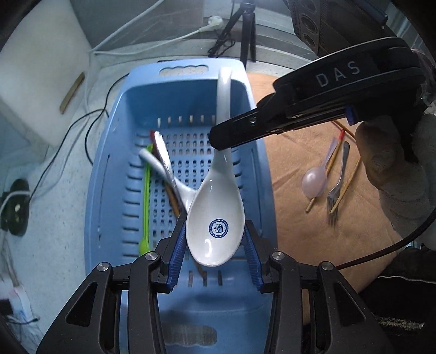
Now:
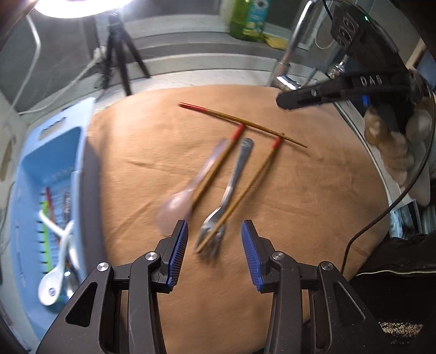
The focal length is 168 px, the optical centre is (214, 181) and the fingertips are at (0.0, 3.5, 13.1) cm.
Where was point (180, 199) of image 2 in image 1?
[318, 173]
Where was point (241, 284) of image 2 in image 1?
[344, 245]
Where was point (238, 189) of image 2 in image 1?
[345, 176]
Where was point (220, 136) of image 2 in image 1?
[331, 134]
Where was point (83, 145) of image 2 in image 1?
[251, 100]
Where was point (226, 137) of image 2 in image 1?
[335, 136]
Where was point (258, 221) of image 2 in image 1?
[353, 202]
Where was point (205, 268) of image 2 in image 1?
[330, 227]
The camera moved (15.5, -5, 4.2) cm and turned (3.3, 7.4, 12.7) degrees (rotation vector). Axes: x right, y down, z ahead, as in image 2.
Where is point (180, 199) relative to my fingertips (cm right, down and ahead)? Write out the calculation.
Same point in image 1: (318, 173)
Lens distortion: too large to triangulate
Estimated depth ≈ 18.3 cm
Right of the camera = (x − centre x) × depth ÷ focal length = (180 − 214) × 18.3 ÷ 168 = -3.7 cm
Down from the camera = (y − centre y) × depth ÷ focal length = (199 − 181) × 18.3 ÷ 168 = 2.0 cm
Offset = (right, down, depth) − fingertips = (-3.7, 2.0, 18.3) − (0.0, 3.5, 13.1) = (-3.7, -1.5, 5.2) cm
Between the fingers? no
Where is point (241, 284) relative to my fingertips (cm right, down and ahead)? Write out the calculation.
Same point in image 1: (344, 245)
Lens distortion: too large to triangulate
Estimated depth ≈ 15.6 cm
Right of the camera ≈ 2.9 cm
Down from the camera ≈ 11.3 cm
Offset = (right, down, depth) − fingertips = (2.9, 11.3, 15.6) − (0.0, 3.5, 13.1) = (2.9, 7.8, 2.5) cm
Between the fingers? no
